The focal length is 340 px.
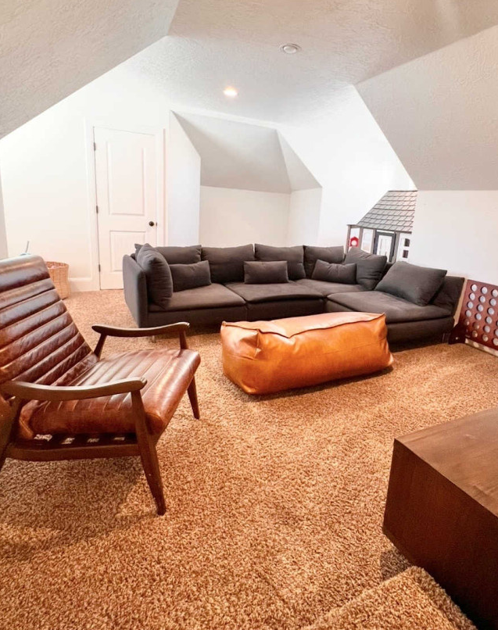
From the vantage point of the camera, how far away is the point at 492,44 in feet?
6.41

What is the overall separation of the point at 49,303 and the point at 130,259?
164 cm

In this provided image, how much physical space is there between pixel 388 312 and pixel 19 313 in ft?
8.67

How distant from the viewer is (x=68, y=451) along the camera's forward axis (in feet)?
4.71

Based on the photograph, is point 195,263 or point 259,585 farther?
point 195,263

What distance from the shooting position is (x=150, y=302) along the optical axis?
10.2ft

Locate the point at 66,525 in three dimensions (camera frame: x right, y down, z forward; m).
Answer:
(-0.69, 0.80, 1.47)

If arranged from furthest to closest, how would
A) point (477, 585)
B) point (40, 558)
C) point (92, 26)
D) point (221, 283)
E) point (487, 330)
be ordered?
point (221, 283)
point (487, 330)
point (92, 26)
point (40, 558)
point (477, 585)

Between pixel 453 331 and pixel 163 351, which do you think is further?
pixel 453 331

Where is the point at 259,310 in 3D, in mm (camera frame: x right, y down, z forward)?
(114, -64, 3413)

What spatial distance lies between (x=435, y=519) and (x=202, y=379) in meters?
1.75

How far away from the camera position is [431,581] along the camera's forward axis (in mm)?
1057

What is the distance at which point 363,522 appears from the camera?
1.46m

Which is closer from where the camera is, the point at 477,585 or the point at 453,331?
the point at 477,585

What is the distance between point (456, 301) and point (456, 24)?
230 cm

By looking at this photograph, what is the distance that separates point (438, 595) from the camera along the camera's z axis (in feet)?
3.34

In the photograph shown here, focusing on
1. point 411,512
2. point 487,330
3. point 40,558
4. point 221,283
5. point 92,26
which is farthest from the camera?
point 221,283

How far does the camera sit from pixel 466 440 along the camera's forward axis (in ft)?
3.81

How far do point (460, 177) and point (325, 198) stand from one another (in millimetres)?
2312

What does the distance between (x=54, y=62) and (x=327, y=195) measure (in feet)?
13.6

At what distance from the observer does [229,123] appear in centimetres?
458

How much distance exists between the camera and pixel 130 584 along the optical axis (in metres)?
1.26

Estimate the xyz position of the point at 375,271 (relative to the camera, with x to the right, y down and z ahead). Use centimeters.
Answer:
(149, -52, 386)
